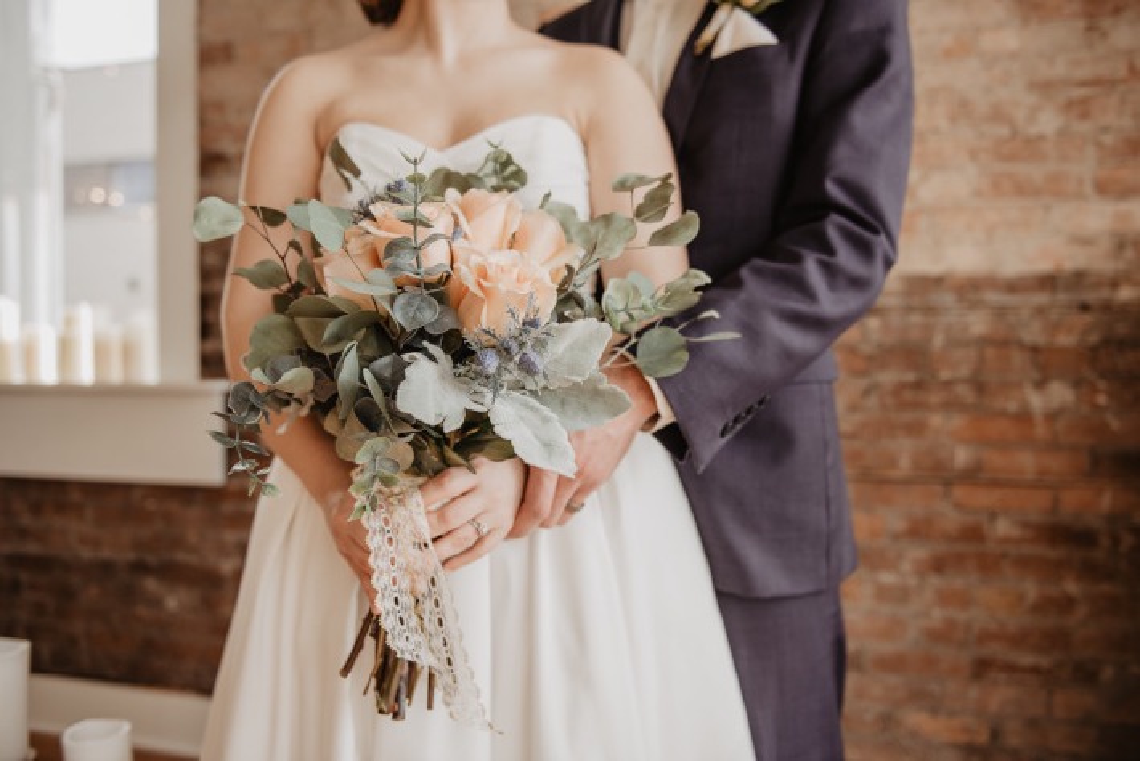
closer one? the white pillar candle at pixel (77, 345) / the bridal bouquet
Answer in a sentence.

It's the bridal bouquet.

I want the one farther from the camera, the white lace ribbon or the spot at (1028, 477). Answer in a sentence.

The spot at (1028, 477) is more distant.

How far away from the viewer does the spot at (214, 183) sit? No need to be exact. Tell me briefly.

Depth: 8 ft.

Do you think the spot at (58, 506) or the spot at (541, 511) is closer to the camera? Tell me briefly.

the spot at (541, 511)

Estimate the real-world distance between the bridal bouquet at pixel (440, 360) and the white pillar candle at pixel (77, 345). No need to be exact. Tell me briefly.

approx 6 ft

